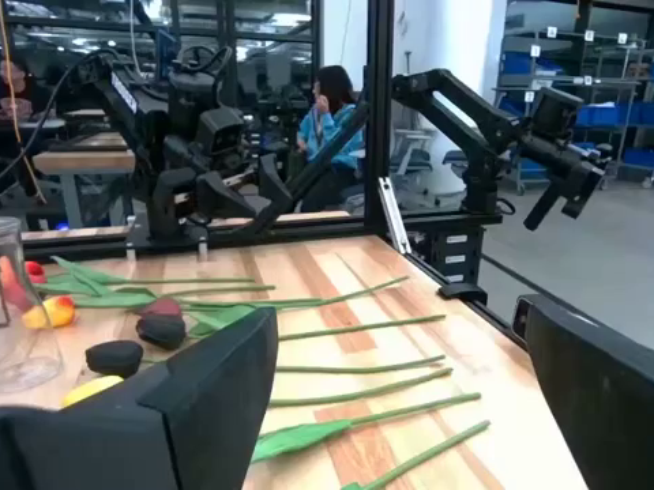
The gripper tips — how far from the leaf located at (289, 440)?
0.276 m

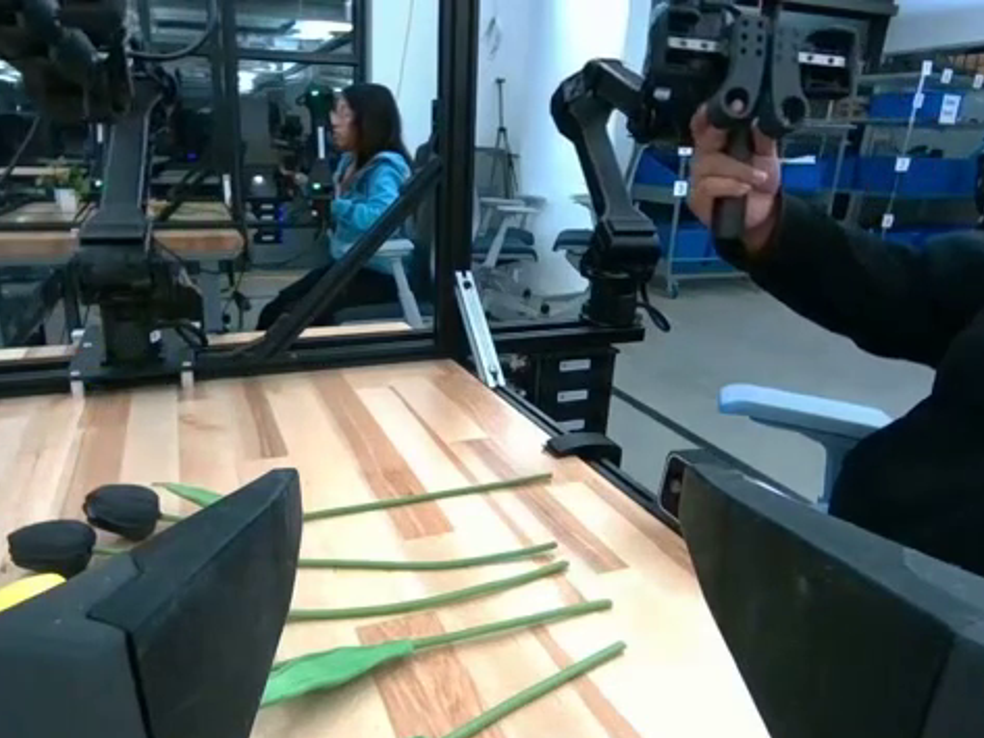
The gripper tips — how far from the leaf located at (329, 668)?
0.276 m

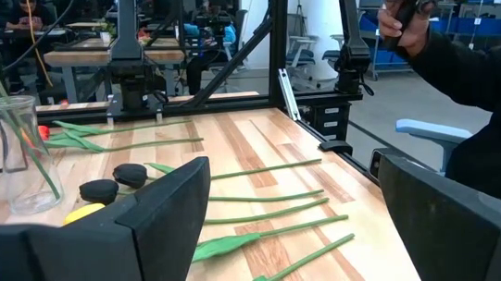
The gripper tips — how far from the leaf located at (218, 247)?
0.276 m

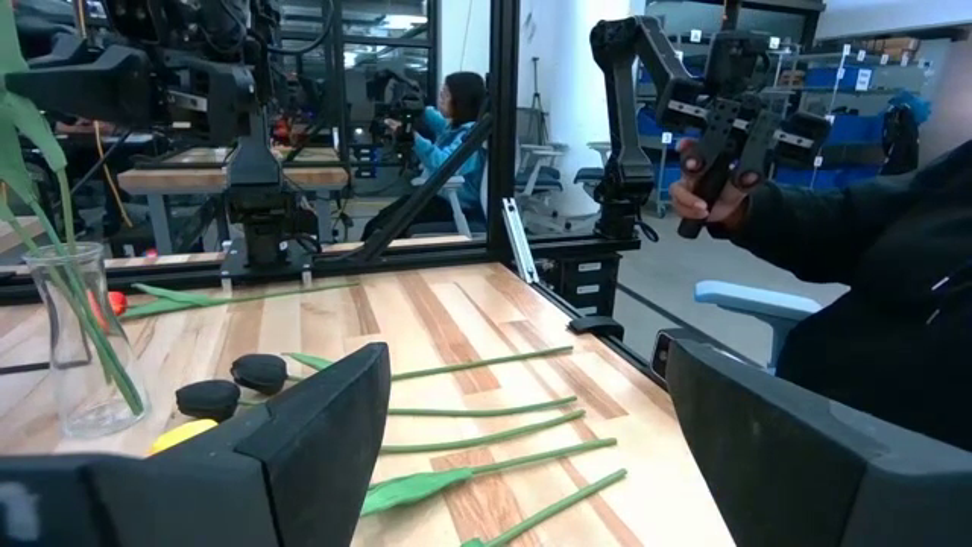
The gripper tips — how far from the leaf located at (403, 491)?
0.275 m

